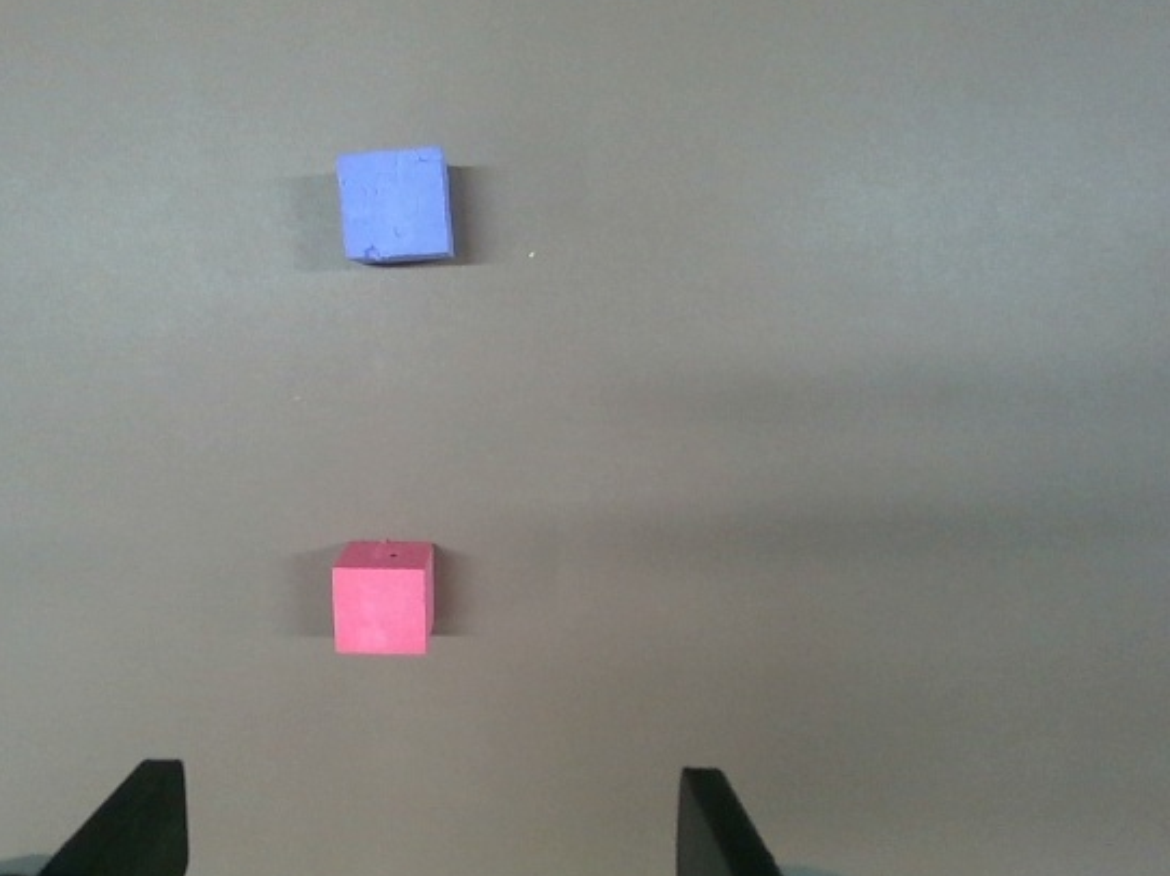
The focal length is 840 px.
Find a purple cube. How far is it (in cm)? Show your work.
Location: (396, 193)
Opposite edges: (390, 152), (400, 262)
Size in the image = sqrt((400 - 390)**2 + (262 - 152)**2) = 110 px
Actual size ~ 6.1 cm
Distance = focal length * actual size / size in the image = 840 * 6.1 / 110 = 46.6 cm
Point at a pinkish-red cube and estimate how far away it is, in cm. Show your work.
Location: (381, 577)
Opposite edges: (383, 542), (383, 652)
Size in the image = 652 - 542 = 110 px
Actual size ~ 7.6 cm
Distance = focal length * actual size / size in the image = 840 * 7.6 / 110 = 58.0 cm
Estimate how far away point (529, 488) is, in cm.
58.0
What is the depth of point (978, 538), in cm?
58.1
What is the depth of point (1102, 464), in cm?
56.8
